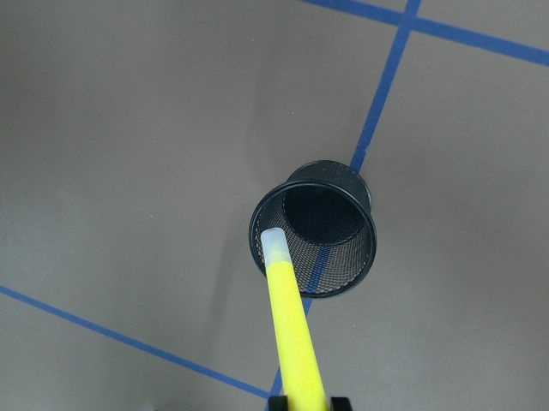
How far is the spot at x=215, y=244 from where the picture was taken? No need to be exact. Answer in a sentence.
The spot at x=215, y=244 has a depth from the camera of 402mm.
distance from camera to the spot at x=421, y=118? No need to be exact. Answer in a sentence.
The estimated depth of the spot at x=421, y=118 from the camera is 325mm.
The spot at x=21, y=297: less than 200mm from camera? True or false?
false
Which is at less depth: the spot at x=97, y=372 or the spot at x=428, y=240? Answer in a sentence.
Of the spot at x=428, y=240 and the spot at x=97, y=372, the one nearer the lens is the spot at x=428, y=240.
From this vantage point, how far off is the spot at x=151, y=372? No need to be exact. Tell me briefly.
The spot at x=151, y=372 sits 471mm from the camera.
